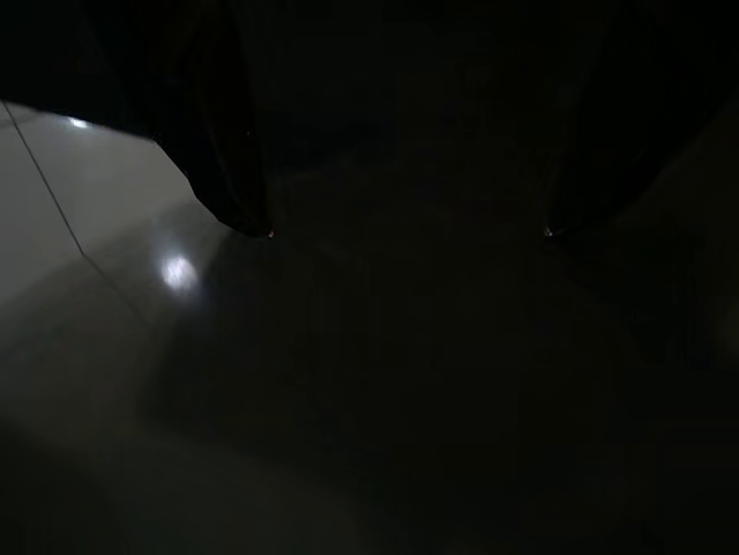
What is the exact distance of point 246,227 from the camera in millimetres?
97

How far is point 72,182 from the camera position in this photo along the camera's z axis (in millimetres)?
820

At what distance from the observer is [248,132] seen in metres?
0.08

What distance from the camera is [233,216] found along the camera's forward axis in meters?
0.09
